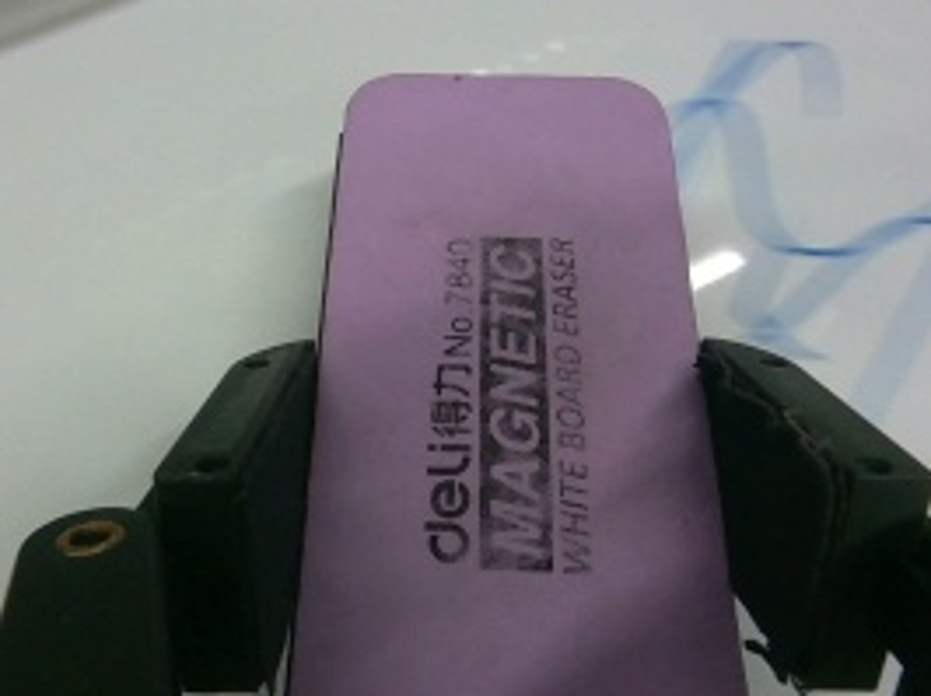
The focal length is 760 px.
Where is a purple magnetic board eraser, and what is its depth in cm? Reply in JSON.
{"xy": [519, 662], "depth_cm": 7.7}
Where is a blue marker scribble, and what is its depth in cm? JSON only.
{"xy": [715, 120], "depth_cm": 15.3}
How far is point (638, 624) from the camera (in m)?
0.079
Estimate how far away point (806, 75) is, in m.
0.157
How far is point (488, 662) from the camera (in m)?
0.077
